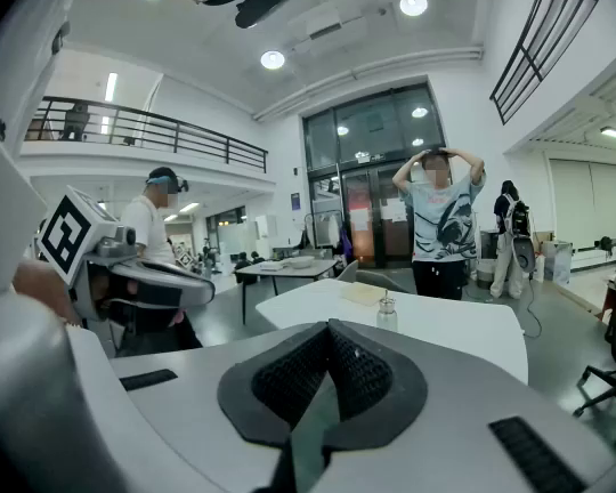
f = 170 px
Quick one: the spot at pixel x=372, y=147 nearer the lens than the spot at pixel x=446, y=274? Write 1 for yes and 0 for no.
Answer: 0
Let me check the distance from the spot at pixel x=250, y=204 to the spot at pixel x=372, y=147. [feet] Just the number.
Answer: 12.3
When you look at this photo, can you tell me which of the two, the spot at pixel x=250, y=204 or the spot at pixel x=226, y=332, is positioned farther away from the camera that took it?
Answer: spot at pixel x=250, y=204
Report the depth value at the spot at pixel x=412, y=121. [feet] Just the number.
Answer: 9.2
